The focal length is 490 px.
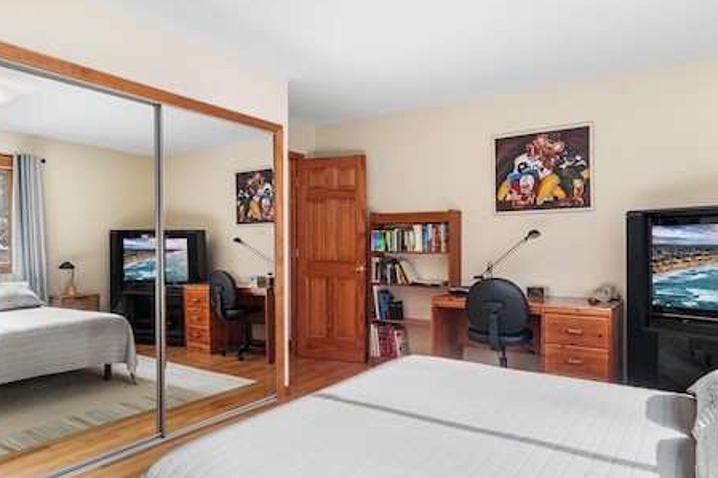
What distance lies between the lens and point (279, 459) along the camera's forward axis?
1.30 m

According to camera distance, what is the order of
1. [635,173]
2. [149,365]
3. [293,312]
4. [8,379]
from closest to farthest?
[8,379] < [149,365] < [635,173] < [293,312]

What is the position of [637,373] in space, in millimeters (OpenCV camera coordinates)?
(1848, 893, 3181)

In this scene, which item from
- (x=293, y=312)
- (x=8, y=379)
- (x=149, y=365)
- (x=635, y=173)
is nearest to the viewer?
(x=8, y=379)

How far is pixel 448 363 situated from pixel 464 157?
8.19 ft

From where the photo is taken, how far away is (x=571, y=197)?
3.88 meters

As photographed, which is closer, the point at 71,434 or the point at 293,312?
the point at 71,434

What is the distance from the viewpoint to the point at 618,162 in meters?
3.71

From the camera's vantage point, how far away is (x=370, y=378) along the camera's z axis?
210cm

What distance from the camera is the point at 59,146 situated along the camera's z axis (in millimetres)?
2617

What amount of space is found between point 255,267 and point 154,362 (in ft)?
3.05

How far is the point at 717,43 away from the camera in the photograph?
10.4ft

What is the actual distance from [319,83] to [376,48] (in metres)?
0.82

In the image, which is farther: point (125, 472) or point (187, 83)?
point (187, 83)

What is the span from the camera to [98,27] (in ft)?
8.68

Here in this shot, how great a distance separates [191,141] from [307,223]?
1.90 meters

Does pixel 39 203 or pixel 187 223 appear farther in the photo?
pixel 187 223

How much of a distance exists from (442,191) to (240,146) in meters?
1.93

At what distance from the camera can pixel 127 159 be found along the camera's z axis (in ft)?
9.47

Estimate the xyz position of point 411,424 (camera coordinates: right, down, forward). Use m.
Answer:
(0.17, 0.60, 1.56)

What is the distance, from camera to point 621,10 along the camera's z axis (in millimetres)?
2747

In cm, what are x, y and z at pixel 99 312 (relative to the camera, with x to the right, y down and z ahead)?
(-148, 42, 280)

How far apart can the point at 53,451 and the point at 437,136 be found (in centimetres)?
371
